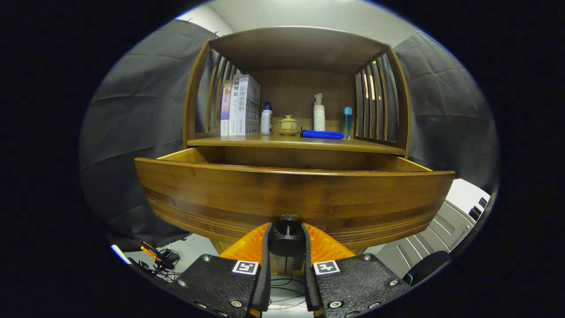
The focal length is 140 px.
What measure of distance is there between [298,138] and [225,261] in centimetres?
35.3

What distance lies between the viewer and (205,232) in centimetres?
16.4

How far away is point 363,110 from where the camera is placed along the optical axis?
0.459m

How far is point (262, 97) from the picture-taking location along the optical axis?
0.570m

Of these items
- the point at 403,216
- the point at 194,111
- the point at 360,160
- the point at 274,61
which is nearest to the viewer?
the point at 403,216

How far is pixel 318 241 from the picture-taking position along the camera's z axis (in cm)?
9.9

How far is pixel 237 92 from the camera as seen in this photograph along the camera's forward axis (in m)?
0.416

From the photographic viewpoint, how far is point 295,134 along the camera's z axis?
0.500m

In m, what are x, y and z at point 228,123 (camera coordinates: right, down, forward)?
(-0.200, -0.164, 0.448)

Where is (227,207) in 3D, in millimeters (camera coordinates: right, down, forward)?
(-71, 58, 154)

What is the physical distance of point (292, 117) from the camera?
0.588 meters

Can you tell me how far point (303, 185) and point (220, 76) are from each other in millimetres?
494

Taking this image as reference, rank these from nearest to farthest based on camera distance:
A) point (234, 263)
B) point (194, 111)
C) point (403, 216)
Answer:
point (234, 263) < point (403, 216) < point (194, 111)

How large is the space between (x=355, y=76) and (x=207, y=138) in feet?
2.146

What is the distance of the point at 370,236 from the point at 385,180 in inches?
3.66

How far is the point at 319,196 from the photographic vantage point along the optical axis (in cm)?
14.2

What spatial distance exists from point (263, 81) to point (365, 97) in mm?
443

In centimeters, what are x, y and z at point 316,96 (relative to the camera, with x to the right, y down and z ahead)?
(11.5, -30.1, 49.4)

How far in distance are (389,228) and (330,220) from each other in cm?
9.8

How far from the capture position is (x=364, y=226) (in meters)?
0.145

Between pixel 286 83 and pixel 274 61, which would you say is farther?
pixel 286 83

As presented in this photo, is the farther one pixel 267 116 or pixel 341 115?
pixel 341 115

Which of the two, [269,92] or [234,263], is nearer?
[234,263]
